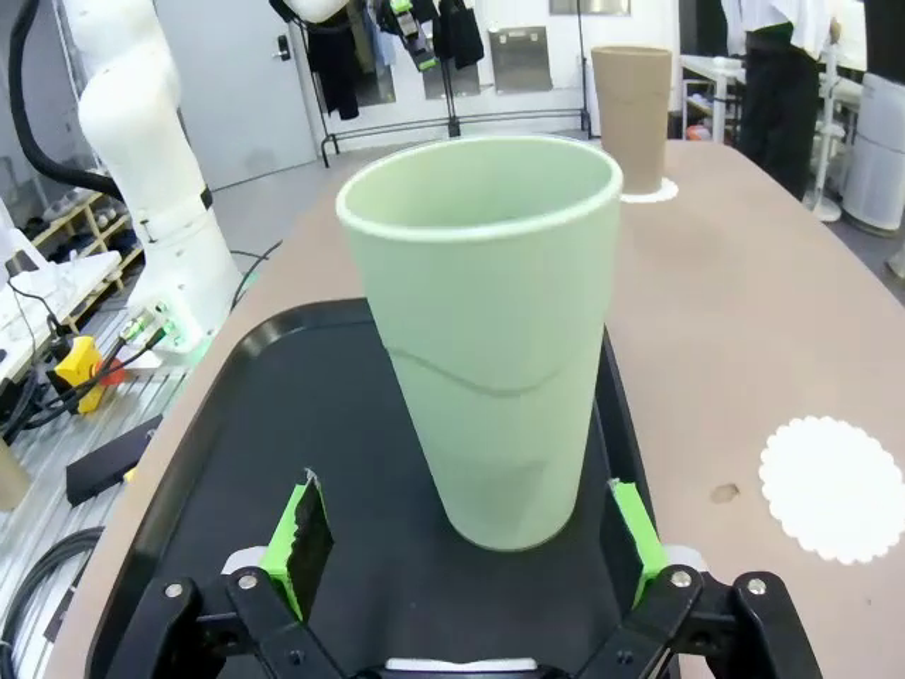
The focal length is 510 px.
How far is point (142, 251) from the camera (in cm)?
276.0
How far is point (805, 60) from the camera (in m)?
1.345
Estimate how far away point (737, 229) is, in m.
0.433
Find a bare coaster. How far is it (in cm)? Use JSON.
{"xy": [835, 485], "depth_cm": 21.3}
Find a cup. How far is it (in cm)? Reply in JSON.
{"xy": [488, 341], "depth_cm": 13.7}
